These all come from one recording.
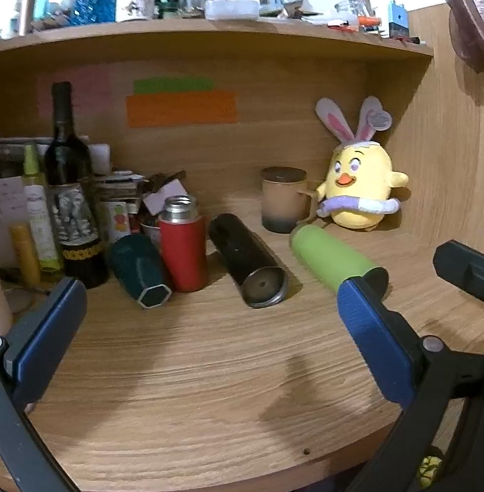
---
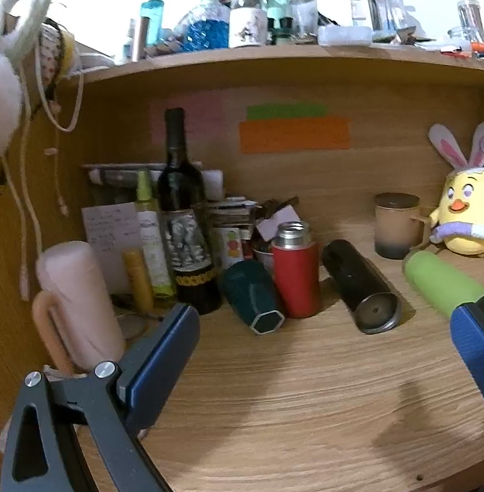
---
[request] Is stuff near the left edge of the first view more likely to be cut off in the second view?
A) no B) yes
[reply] A)
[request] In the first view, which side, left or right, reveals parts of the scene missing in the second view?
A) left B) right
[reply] B)
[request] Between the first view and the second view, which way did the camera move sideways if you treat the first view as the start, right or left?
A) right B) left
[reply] B)
